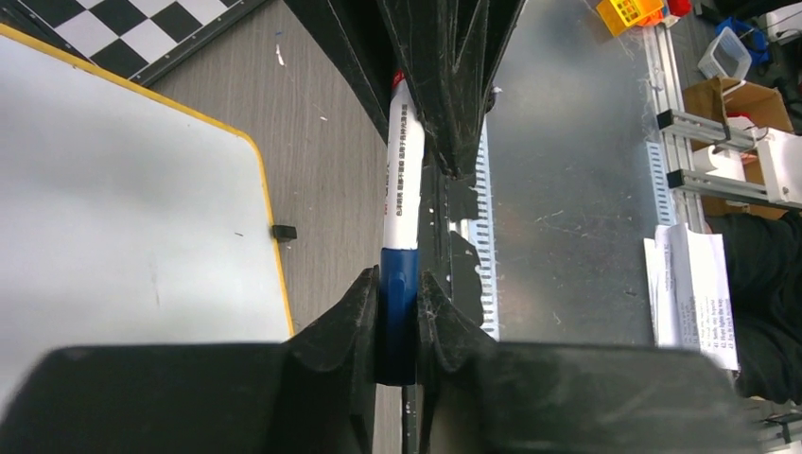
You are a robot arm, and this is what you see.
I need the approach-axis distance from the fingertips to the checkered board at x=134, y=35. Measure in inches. 12.6 inches
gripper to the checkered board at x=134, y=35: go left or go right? left
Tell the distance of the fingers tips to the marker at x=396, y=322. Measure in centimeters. 3.8 centimeters
